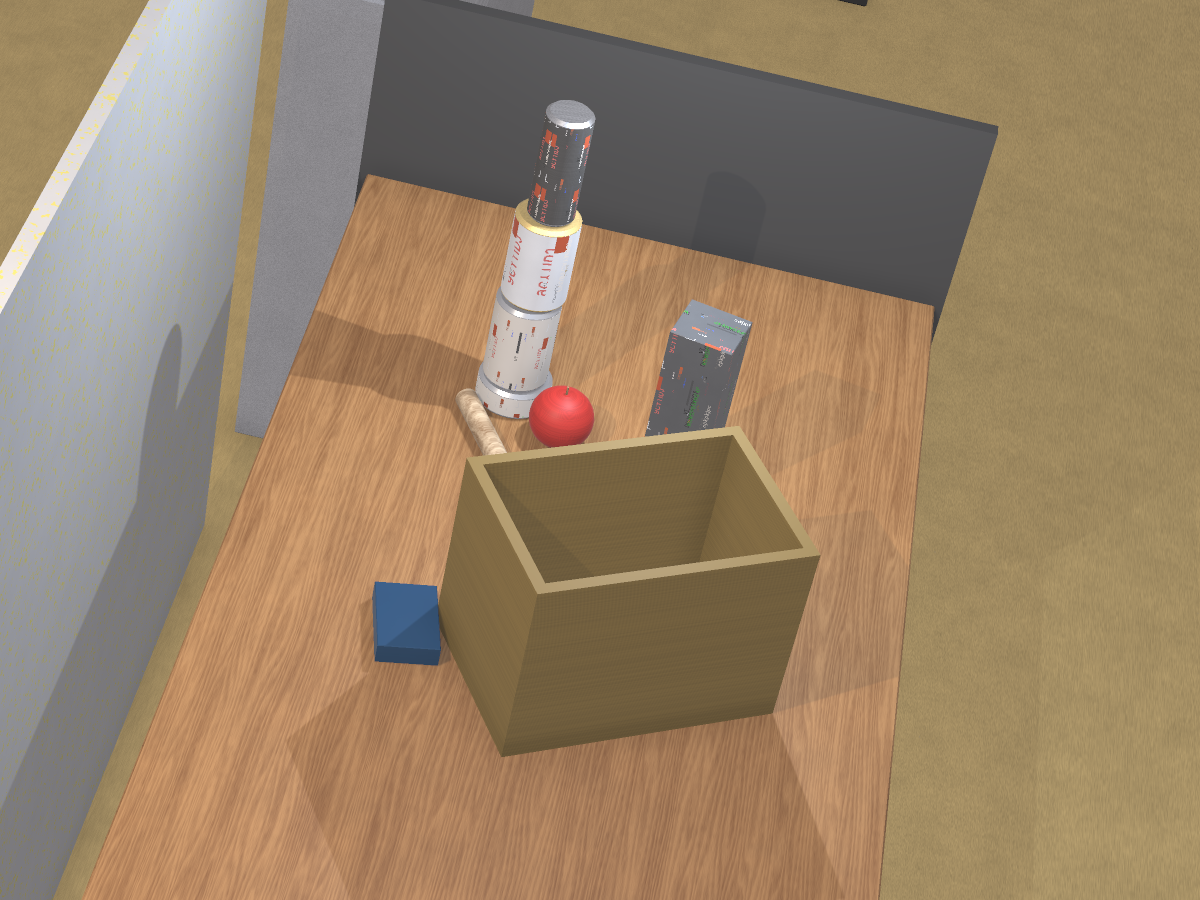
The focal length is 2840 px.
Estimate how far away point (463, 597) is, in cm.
285.0
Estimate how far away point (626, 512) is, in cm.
291.8
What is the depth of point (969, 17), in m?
5.457
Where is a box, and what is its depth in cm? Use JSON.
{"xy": [406, 623], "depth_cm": 288.9}
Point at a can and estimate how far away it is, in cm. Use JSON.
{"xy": [560, 163], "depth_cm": 301.2}
